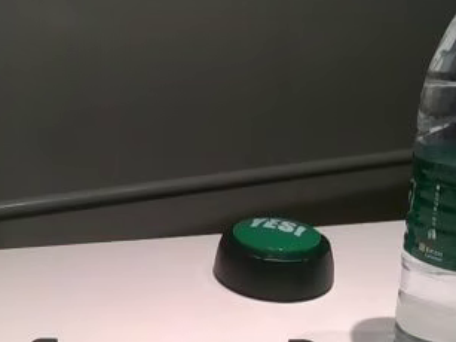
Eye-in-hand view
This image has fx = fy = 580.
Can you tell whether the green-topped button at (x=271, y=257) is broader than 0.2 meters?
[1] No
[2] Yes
1
